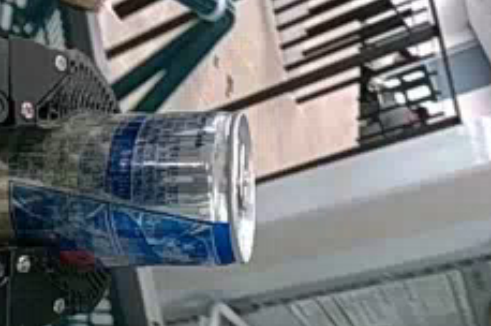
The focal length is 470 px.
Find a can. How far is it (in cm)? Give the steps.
Pixel: (123, 189)
Endpoints: (65, 121), (65, 256)
Apparent size = 256 − 121 = 135 px
Actual size ≈ 4.4 cm
Depth = focal length × actual size / apparent size = 470 × 4.4 / 135 = 15.3 cm
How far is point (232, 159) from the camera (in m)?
0.15
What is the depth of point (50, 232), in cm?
14.7
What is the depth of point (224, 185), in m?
0.15
